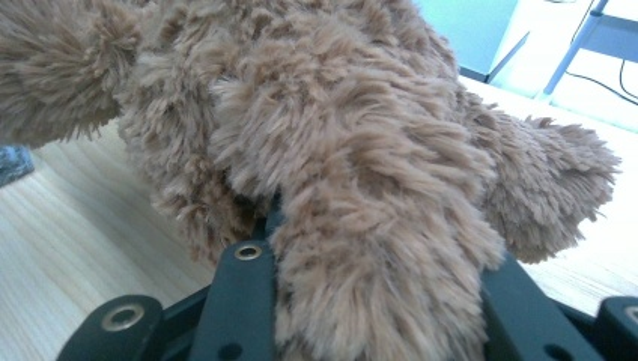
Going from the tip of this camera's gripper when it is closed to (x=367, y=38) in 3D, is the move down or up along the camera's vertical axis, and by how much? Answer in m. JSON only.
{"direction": "up", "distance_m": 0.048}

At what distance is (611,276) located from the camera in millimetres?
222

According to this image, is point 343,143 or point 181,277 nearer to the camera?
point 343,143

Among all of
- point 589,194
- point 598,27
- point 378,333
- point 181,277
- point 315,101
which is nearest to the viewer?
point 378,333

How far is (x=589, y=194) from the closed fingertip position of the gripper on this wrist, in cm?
9.2

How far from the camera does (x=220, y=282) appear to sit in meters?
0.06

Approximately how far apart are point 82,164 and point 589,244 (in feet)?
1.34

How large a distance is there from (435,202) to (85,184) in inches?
11.20

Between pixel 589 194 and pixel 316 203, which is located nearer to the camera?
pixel 316 203

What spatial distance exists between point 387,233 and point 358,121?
3.0 centimetres

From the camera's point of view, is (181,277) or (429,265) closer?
(429,265)

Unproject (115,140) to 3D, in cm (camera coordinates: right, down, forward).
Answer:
(-18.7, -3.6, 29.9)

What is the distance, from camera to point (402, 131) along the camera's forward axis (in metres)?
0.08

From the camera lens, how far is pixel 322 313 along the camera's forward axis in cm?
6.3

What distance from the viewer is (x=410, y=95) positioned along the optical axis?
0.09 metres

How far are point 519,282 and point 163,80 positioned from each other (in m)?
0.13

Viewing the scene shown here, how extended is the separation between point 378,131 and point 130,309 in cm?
6.5

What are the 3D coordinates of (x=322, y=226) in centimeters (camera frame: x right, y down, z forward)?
(0.1, 1.0, 7.2)

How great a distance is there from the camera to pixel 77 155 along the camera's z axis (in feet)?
0.93

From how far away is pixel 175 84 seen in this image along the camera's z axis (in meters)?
0.12

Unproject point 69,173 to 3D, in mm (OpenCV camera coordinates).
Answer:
(-205, -5, 268)

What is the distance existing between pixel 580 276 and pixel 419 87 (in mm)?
221

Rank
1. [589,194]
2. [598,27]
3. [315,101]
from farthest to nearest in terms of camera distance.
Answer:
[598,27] → [589,194] → [315,101]

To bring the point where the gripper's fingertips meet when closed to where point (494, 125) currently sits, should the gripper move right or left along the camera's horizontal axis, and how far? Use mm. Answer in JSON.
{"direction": "right", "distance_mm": 60}

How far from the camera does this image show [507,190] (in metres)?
0.12

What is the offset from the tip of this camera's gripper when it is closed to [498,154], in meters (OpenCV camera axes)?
(0.058, -0.016, 0.009)

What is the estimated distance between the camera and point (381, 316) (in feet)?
0.20
